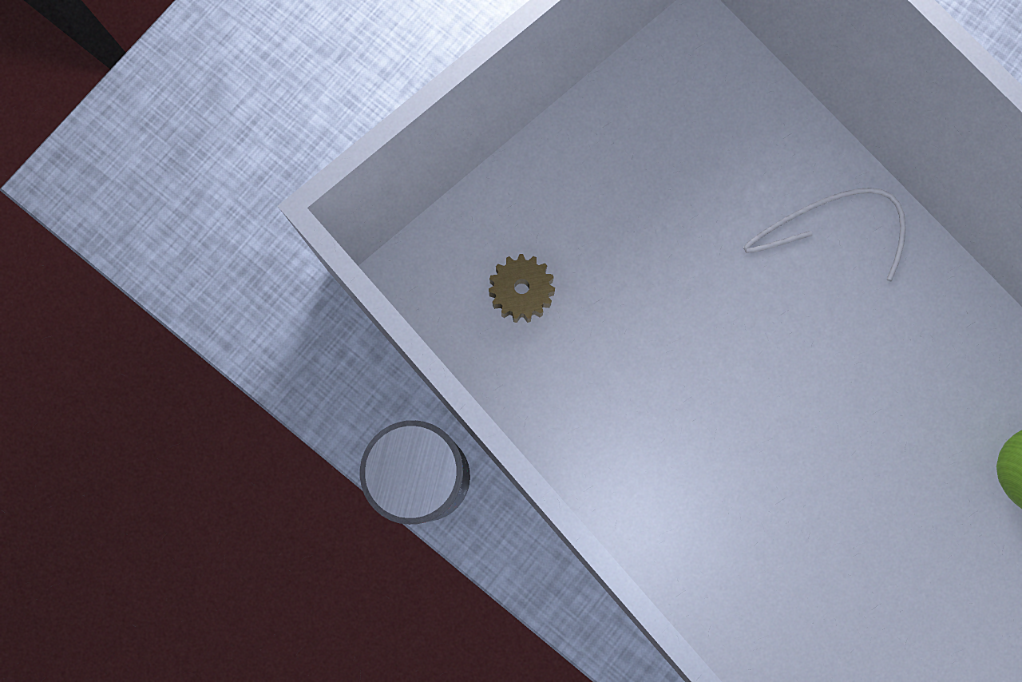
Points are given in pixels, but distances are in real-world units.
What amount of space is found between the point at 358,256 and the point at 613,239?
199 millimetres

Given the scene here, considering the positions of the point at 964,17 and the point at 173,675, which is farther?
the point at 173,675

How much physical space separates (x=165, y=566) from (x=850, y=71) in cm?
135.2

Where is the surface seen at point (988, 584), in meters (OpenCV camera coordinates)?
(0.354, 0.181, 0.723)

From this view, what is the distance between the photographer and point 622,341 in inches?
29.64

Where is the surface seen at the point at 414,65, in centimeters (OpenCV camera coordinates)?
(-7.8, -22.4, 79.3)

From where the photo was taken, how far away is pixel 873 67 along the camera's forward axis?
697 mm

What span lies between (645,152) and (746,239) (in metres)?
0.106

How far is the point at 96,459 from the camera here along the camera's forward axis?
1.653 metres

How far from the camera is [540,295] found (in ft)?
2.434

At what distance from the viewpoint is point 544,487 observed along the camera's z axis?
569 millimetres

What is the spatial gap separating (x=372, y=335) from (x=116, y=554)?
3.583 feet

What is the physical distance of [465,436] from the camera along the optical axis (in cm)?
74.4

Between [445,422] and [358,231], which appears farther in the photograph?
[445,422]

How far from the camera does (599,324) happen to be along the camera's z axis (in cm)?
75.5

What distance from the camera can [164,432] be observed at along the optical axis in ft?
5.449
